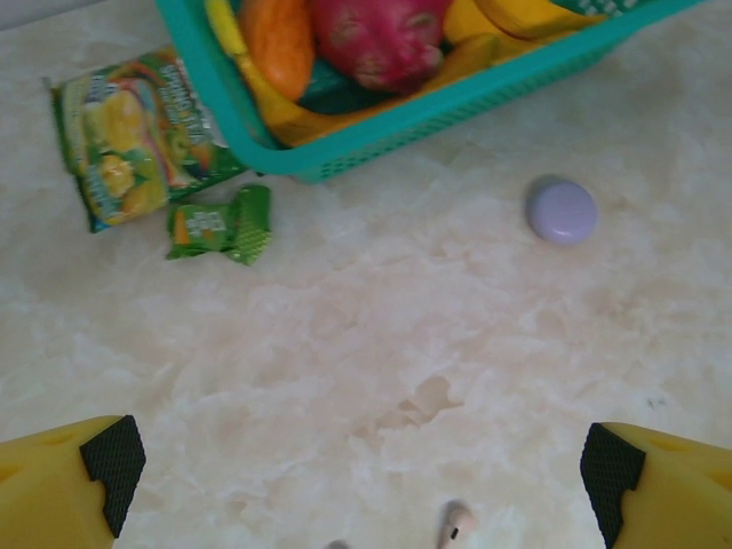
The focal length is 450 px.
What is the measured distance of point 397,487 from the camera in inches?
12.02

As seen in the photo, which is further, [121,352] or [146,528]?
[121,352]

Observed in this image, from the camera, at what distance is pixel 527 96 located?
379 mm

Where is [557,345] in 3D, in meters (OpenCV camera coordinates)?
(0.146, 0.050, 0.329)

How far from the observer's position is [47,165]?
0.362 m

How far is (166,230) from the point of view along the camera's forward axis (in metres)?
0.348

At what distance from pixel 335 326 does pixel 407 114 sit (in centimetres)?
15.6

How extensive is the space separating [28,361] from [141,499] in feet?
0.429

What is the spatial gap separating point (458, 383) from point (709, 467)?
260 millimetres

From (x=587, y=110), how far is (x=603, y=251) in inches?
4.89

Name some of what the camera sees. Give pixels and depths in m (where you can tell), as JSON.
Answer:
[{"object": "pale pink earbud", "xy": [455, 524], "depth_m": 0.297}, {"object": "basket", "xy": [344, 154]}]

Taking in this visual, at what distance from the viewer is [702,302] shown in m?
0.338

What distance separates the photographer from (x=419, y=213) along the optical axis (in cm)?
35.4

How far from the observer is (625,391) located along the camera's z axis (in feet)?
1.056

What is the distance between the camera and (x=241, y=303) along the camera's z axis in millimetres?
336

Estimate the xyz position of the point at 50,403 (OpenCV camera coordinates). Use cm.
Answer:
(-21.9, 8.9, 31.7)

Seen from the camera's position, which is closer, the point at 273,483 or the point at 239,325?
the point at 273,483
